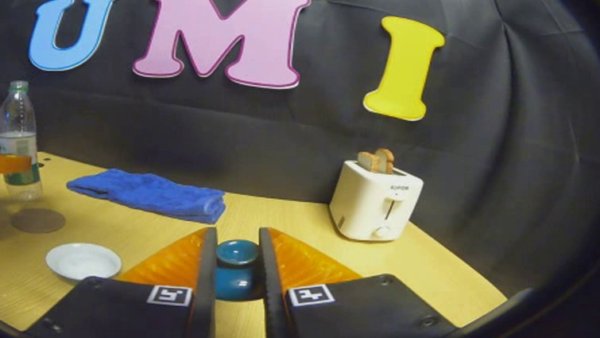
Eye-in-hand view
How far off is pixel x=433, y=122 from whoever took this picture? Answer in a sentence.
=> Seen from the camera, pixel x=433, y=122 lies at a depth of 58.7 cm.
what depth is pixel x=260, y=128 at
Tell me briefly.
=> From the lens, pixel x=260, y=128 is about 53.0 cm away.
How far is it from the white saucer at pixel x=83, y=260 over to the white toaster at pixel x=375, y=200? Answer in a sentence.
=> The white toaster at pixel x=375, y=200 lies at a distance from the white saucer at pixel x=83, y=260 of about 45.5 cm.
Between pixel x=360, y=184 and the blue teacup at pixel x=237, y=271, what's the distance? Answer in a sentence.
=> The segment joining pixel x=360, y=184 and the blue teacup at pixel x=237, y=271 has a length of 35.6 cm.
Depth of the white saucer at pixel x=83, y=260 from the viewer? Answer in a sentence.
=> The distance between the camera and the white saucer at pixel x=83, y=260 comes out to 16.8 cm.
